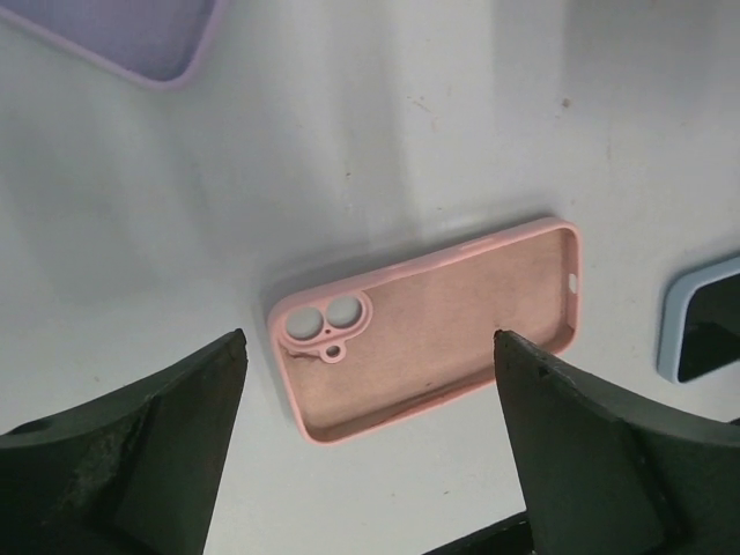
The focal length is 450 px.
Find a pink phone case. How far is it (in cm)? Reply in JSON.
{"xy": [417, 349], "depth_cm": 21.5}
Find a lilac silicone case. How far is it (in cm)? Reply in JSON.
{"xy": [150, 41], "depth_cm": 14.1}
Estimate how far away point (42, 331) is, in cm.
16.1
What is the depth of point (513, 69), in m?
0.18
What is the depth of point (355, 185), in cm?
18.0
